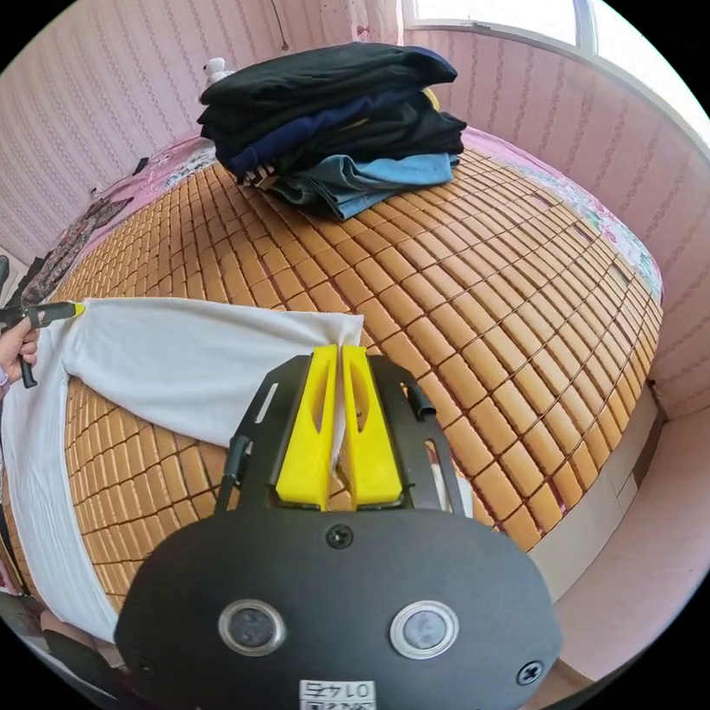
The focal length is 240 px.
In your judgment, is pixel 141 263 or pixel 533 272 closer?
pixel 533 272

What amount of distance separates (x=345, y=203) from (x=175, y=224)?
31.1cm

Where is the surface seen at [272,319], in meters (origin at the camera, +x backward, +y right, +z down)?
(-0.181, -0.065, -0.028)

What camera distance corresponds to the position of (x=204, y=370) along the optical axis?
0.586 feet

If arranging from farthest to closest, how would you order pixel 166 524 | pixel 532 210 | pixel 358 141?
pixel 532 210 → pixel 358 141 → pixel 166 524

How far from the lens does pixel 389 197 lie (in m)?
0.252

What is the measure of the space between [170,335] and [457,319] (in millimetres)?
262

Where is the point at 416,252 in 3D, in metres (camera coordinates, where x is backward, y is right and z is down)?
(-0.210, 0.058, -0.095)

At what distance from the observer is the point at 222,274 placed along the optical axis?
0.754 ft

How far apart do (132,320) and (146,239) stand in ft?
0.722

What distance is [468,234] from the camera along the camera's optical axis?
0.710 ft

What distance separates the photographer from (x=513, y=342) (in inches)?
6.56

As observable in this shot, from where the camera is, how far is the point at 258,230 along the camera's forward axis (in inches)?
10.03

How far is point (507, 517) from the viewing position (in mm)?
121

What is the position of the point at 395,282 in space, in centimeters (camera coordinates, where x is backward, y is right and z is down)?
(-19.9, 3.5, -6.2)

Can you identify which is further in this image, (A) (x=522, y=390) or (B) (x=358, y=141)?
(B) (x=358, y=141)

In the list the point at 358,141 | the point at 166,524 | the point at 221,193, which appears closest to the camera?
the point at 166,524

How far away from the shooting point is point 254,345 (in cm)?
18.2

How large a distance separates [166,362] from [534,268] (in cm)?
36.7

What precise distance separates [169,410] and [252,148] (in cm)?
23.0

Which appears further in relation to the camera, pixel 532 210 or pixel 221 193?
pixel 221 193

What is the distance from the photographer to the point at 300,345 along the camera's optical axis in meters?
0.180

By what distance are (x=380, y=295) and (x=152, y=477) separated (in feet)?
0.829
